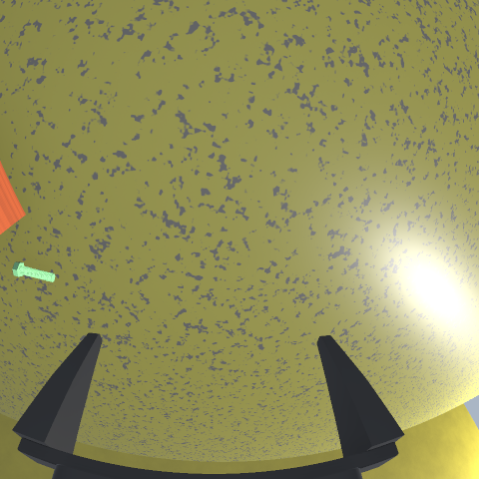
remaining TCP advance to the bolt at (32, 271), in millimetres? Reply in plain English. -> To be level with the bolt at (32, 271), the gripper must still advance 17 mm.
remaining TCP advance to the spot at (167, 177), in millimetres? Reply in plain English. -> To be level with the spot at (167, 177), the gripper must still advance 26 mm.
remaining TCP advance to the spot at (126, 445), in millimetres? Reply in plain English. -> To be level with the spot at (126, 445), the gripper must still advance 20 mm.
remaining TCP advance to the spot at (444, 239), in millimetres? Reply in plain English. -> To be level with the spot at (444, 239), the gripper must still advance 35 mm.
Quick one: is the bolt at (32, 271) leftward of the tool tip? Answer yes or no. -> yes
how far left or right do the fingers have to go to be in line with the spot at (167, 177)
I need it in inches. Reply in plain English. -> The left/right gap between the gripper fingers and the spot at (167, 177) measures 0.7 in to the left.
